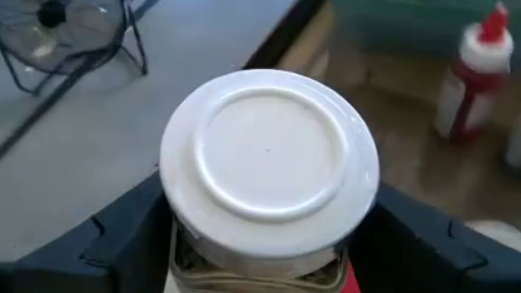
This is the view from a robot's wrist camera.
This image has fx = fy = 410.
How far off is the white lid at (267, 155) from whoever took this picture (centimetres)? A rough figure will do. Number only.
8
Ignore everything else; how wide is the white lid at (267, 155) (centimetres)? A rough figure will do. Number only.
4
